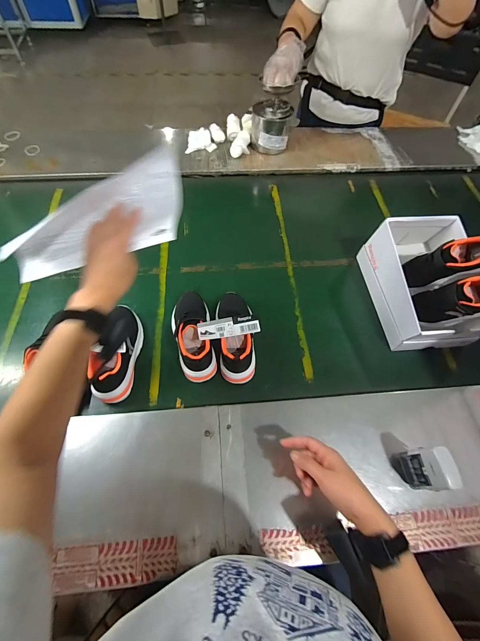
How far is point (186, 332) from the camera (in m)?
0.62
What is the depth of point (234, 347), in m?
0.63
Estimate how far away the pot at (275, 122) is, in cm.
99.3
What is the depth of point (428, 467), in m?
0.50
